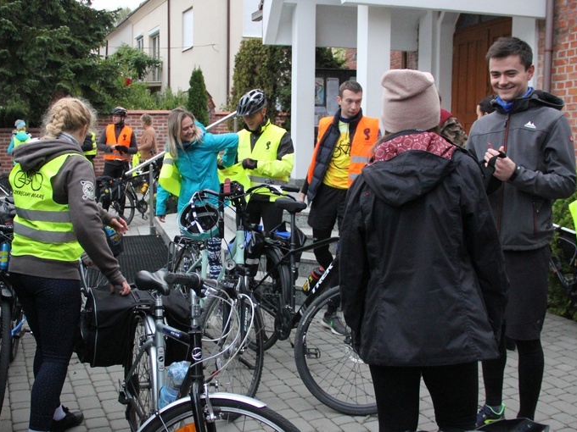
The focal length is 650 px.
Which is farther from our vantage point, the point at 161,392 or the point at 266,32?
the point at 266,32

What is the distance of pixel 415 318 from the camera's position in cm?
224

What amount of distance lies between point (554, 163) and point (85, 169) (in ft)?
7.78

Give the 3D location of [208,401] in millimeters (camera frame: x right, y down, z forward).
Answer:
(-303, 703, 2464)

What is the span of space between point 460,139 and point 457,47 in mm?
5400

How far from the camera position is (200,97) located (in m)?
22.0

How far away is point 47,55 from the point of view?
1853cm

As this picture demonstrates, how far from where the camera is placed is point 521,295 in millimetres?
3367

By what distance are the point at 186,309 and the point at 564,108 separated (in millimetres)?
6009

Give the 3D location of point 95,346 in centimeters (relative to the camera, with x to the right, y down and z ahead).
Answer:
(-95, 64, 320)

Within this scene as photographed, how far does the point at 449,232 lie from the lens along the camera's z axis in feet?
7.44

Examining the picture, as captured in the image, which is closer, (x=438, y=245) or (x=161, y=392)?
(x=438, y=245)

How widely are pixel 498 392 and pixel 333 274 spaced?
1.46 m

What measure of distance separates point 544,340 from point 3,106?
60.4ft

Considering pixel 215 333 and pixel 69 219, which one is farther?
pixel 215 333

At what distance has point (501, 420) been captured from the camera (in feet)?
9.67

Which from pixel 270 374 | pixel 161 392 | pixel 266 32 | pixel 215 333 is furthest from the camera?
pixel 266 32

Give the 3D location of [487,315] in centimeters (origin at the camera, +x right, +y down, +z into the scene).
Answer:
(72, 36, 236)

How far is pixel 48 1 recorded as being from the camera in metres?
18.6

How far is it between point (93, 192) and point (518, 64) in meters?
2.25

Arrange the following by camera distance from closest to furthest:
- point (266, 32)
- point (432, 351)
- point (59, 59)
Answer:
1. point (432, 351)
2. point (266, 32)
3. point (59, 59)

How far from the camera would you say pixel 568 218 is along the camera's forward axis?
5.80m

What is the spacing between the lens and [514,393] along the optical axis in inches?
178
